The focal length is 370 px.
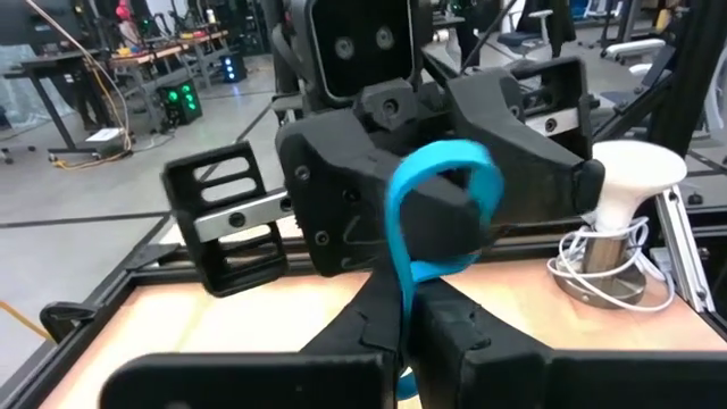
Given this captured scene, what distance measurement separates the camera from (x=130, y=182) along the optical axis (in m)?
3.047

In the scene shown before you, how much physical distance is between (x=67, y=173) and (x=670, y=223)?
169.84 inches

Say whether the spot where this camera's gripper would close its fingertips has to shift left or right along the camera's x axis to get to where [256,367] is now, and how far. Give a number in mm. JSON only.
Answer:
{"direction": "left", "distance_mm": 20}

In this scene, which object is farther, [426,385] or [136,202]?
[136,202]

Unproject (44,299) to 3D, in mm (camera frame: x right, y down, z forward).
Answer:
(-1668, 473, 1888)

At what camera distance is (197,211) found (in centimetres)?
13.9

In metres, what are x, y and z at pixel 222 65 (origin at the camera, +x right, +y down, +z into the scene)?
(-2.112, -2.089, 5.353)

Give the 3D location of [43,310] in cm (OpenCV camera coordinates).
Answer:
(-41.1, 13.1, 46.4)

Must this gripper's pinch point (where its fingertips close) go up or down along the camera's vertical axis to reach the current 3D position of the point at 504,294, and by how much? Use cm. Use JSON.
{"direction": "down", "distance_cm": 8.8}

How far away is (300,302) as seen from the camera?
479 millimetres

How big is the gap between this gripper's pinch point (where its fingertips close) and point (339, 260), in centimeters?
3.6

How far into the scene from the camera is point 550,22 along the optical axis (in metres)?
3.601

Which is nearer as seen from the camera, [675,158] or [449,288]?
[449,288]

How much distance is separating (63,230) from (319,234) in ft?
10.289

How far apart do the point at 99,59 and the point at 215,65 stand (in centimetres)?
203.1

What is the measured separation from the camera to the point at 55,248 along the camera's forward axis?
7.560ft

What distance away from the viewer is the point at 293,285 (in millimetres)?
508

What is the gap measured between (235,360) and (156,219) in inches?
110.96

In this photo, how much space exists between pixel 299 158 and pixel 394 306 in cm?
7.1

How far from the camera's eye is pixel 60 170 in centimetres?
345.6

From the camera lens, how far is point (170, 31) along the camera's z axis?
15.432 feet

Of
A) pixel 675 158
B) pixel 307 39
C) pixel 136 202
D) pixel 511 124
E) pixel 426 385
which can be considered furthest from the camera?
pixel 136 202

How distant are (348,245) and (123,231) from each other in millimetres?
2759

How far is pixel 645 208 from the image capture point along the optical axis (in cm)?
44.7

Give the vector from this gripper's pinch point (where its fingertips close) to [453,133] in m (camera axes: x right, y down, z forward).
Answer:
(0.026, -0.050, 0.042)

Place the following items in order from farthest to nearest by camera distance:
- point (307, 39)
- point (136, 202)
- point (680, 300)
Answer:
1. point (136, 202)
2. point (680, 300)
3. point (307, 39)

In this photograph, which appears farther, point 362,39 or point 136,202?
point 136,202
